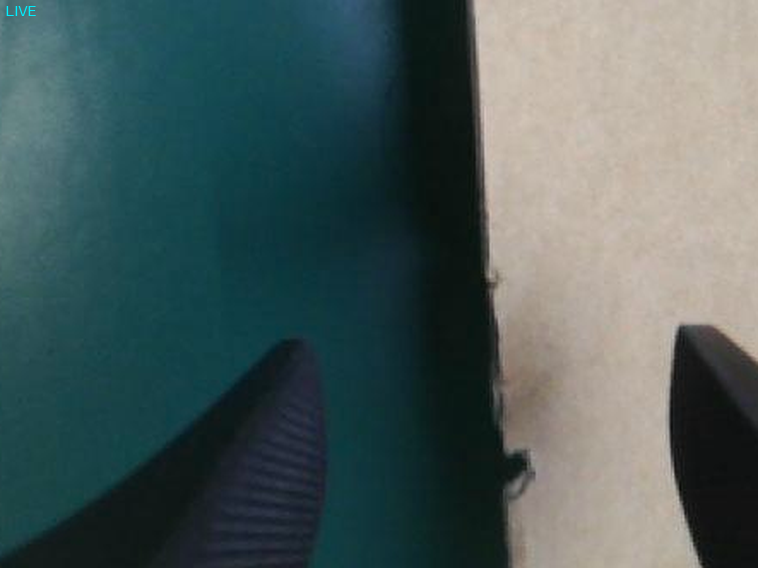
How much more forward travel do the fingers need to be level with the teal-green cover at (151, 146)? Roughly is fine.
6 centimetres
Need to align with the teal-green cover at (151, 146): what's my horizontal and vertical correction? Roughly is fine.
Left 7 centimetres, then up 2 centimetres
